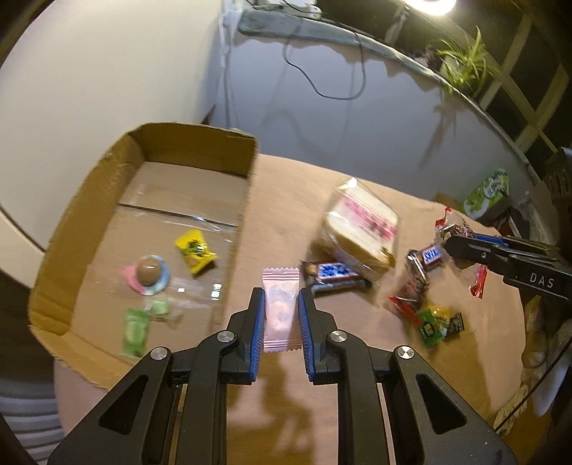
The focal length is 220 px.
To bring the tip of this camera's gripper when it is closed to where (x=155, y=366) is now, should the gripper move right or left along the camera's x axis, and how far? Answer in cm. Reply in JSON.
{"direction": "left", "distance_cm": 4.1}

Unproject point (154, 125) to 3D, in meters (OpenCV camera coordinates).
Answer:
(-0.154, -0.137, 0.209)

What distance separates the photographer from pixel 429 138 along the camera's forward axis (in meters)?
0.595

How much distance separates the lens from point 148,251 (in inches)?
7.65

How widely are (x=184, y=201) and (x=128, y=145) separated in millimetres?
110

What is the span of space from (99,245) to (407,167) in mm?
931

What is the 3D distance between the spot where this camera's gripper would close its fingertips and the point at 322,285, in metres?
0.082

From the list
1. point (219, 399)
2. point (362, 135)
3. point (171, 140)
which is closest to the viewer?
point (219, 399)

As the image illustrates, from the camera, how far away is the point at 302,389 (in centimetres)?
16.3

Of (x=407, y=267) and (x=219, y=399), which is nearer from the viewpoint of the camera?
(x=219, y=399)

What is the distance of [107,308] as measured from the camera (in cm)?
15.5

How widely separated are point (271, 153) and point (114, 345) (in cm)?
75.6

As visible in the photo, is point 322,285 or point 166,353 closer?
point 166,353

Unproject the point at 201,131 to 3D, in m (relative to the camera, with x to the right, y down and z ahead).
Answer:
(-0.093, -0.122, 0.220)

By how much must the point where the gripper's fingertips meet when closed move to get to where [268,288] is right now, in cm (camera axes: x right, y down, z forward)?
(-0.8, -0.6, -0.6)

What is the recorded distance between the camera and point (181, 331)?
0.166 metres

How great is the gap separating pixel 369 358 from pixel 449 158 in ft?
3.050

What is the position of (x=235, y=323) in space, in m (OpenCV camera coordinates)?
(-0.020, 0.036, 0.088)

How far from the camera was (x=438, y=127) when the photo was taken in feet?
1.794

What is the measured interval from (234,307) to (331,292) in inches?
3.85

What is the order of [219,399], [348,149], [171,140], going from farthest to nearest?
1. [348,149]
2. [171,140]
3. [219,399]

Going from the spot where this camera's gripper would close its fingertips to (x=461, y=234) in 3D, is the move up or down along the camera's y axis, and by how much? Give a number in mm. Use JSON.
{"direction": "up", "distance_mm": 38}

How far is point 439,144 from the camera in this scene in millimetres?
603

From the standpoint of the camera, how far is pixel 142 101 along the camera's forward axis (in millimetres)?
234

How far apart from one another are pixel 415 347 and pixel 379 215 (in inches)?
6.49

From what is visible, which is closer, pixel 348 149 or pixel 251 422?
pixel 251 422

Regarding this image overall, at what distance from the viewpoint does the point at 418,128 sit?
576 millimetres
